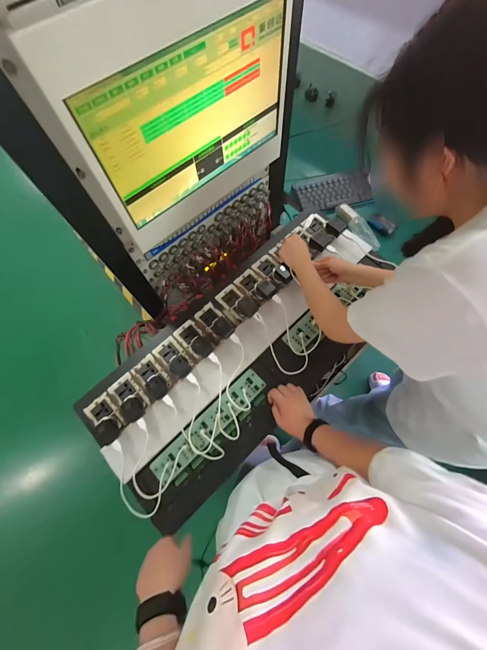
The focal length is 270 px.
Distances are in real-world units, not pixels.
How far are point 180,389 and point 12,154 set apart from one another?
51.6cm

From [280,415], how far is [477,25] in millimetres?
625

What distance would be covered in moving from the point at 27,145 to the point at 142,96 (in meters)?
0.179

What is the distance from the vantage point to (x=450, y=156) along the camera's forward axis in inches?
12.34

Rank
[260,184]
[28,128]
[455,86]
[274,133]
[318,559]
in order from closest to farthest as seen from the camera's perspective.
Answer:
[318,559] < [455,86] < [28,128] < [274,133] < [260,184]

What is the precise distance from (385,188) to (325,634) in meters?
0.497

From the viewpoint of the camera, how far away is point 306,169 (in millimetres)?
1040

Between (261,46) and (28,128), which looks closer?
(28,128)

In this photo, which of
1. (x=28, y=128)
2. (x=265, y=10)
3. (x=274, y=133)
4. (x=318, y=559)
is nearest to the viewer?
(x=318, y=559)

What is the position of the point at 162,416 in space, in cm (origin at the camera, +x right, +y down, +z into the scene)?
(-19.5, 22.0, 64.0)

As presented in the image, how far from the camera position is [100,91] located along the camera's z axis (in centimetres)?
35.9

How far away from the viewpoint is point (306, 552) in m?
0.245

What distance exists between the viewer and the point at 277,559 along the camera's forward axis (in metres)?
0.249

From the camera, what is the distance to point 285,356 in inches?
26.25

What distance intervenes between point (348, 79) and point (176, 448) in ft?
4.536

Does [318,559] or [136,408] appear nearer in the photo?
[318,559]

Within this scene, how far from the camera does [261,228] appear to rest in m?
0.927

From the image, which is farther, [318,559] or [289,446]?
[289,446]

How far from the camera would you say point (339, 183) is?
908 mm

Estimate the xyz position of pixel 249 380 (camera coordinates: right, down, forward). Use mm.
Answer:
(15, 140, 670)

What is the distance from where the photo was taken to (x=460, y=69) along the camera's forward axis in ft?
0.946

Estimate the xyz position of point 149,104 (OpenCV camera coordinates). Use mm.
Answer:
(-146, -341, 413)

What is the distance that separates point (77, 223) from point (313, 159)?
0.885 m
